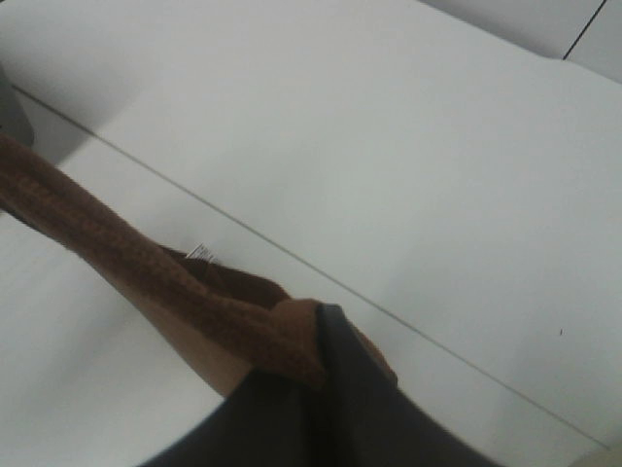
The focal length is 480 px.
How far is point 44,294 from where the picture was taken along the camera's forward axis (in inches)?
20.08

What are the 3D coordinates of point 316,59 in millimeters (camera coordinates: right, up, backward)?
(8, 235, -731)

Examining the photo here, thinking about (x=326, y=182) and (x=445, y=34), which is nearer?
(x=326, y=182)

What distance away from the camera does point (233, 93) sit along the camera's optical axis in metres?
0.680

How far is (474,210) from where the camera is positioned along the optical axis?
0.624 m

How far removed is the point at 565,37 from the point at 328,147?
1.299 ft

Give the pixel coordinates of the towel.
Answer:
[147, 273]

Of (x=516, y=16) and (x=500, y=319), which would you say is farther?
(x=516, y=16)

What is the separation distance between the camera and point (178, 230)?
565mm

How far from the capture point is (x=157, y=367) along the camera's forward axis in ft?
1.594

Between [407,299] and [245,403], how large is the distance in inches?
19.53

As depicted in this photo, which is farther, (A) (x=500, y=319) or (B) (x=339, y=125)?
(B) (x=339, y=125)

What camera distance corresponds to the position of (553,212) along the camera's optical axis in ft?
2.079

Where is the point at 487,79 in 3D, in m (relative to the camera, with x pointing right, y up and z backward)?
(0.268, 0.209, -0.746)

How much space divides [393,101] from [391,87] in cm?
2.8

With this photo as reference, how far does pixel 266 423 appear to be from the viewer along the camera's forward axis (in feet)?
0.229

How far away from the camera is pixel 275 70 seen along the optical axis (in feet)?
2.331

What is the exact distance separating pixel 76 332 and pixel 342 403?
1.608ft
